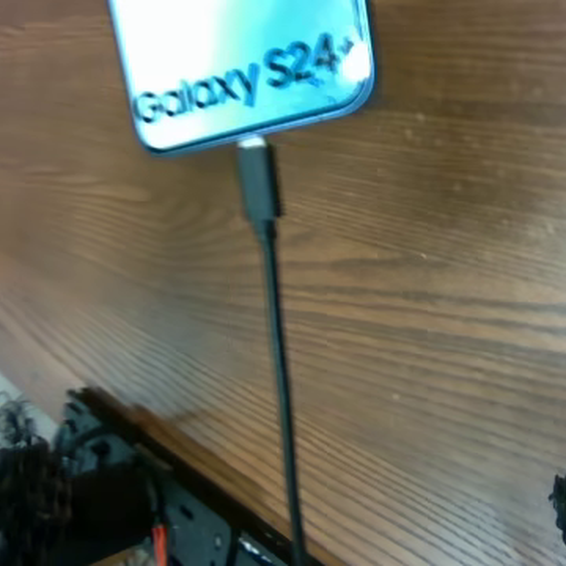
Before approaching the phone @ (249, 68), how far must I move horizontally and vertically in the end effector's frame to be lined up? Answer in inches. left 0.7 and up 2.6
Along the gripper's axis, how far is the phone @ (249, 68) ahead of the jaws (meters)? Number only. 0.067
